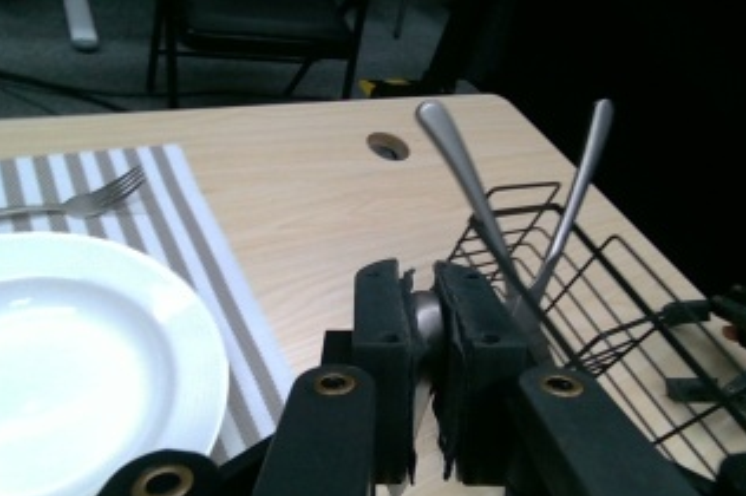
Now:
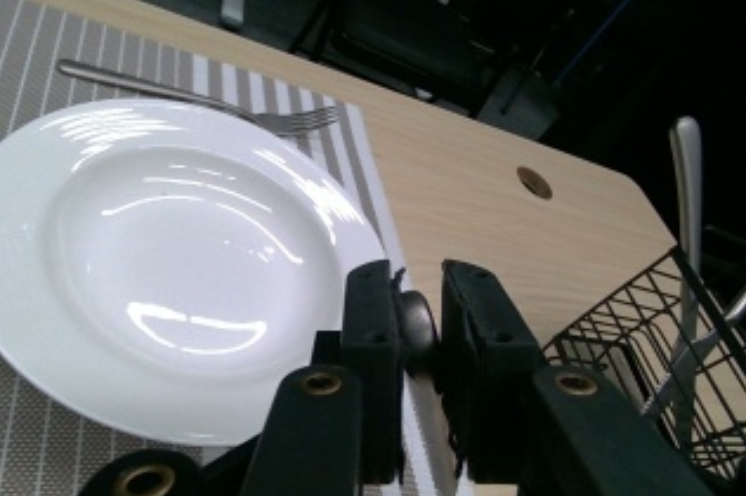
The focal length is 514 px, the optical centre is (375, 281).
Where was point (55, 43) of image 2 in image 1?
out of view
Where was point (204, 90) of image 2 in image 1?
[1, 201]
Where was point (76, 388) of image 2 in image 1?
out of view
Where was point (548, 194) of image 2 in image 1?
[406, 152]
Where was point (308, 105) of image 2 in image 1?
[121, 166]
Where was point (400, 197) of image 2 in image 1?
[239, 227]
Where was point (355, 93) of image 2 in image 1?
[173, 129]
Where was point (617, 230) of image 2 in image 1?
[487, 160]
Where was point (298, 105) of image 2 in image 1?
[111, 170]
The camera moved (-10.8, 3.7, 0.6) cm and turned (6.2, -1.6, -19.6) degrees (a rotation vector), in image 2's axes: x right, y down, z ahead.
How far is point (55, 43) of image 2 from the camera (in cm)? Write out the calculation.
In image 1: out of view, so can't triangulate
Depth by eye ≈ 34.2 cm
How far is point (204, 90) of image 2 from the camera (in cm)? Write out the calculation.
In image 1: (1, 201)
Lens distortion: small
With the camera's turn undone = (1, 201) rotated by (-6.2, 1.6, 19.6) degrees = (67, 144)
Shift in x = 67 - 204 = -137 px
Pixels from centre = 67 - 375 = -308 px
Depth = (focal length * move right - pixels from centre * move ahead) / shift = (514 * (-10.8) - (-308) * 0.6) / (-137) = (-5551.2 - (-184.8)) / (-137) = -5366.4 / (-137) = 39.2 cm
